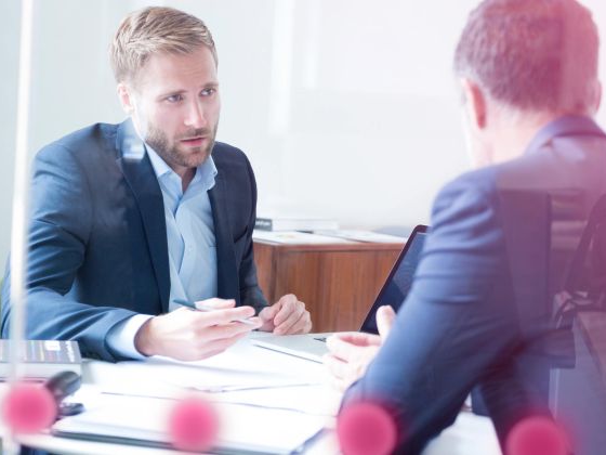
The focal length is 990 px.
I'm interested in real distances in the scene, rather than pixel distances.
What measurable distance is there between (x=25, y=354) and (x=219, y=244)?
489mm

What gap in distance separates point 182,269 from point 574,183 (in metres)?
0.90

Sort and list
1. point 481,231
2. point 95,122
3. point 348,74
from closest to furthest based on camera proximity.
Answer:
point 481,231
point 348,74
point 95,122

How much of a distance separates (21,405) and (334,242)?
22.9 inches

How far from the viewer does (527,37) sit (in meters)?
1.25

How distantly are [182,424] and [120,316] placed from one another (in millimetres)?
402

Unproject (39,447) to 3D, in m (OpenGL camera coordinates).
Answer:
(-0.36, -0.30, -1.36)

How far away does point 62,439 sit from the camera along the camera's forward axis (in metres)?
1.32

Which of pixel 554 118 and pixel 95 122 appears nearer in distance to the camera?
pixel 554 118

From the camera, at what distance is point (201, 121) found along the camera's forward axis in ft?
6.24

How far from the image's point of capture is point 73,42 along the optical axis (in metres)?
1.81

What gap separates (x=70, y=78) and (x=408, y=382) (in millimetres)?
949

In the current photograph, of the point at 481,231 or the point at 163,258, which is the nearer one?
the point at 481,231

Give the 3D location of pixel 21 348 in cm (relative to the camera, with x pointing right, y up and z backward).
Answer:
(-46, -20, -164)

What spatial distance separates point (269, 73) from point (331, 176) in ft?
0.71

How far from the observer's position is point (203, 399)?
1.55 meters

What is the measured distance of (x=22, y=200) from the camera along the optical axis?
1725 millimetres

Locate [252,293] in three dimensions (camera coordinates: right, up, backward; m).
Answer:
(-0.10, -0.13, -1.95)

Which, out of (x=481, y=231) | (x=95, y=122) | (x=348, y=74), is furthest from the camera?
(x=95, y=122)

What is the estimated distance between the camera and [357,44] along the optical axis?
1641 mm

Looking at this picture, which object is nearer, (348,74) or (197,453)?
(197,453)

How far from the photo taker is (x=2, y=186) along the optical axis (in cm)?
240

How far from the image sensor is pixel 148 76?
1.88 metres
